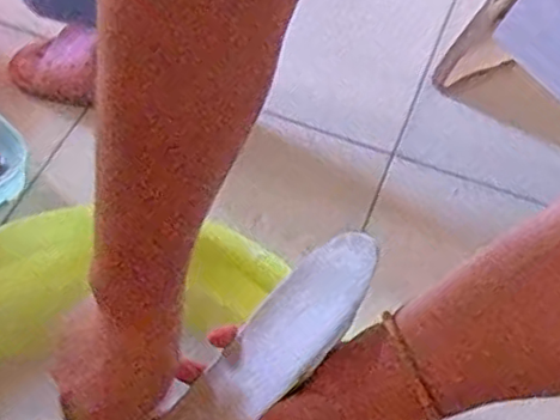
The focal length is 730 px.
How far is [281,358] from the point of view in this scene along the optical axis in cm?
43.6

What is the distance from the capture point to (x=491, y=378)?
36.9 centimetres

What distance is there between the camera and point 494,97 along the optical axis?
80.1 centimetres

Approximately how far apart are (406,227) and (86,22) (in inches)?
13.74

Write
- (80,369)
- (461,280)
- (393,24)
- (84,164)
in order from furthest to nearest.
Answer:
(393,24)
(84,164)
(80,369)
(461,280)

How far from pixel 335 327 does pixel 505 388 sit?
92 mm

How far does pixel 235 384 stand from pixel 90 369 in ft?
0.31

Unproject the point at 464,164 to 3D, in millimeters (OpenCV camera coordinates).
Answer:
(177, -43, 741)

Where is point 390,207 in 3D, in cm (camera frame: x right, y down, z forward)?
(10.0, -0.2, 69.2)

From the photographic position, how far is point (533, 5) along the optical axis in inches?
27.27

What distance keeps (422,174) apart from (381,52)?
0.27m

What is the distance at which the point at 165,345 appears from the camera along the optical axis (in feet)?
1.35

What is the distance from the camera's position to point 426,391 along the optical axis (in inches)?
15.29

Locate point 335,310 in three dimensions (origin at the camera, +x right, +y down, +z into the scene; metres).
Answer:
(0.031, 0.057, 0.416)

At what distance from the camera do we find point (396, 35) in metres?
0.94

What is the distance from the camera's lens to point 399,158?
73.3 centimetres

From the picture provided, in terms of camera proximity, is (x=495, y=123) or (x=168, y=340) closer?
(x=168, y=340)

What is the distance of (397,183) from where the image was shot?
71.3 centimetres

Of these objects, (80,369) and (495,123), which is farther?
(495,123)

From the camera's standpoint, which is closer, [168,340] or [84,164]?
[168,340]

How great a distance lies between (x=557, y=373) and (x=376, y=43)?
2.123 feet

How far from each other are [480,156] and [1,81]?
0.49 m

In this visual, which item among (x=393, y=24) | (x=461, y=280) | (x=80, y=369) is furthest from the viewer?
(x=393, y=24)
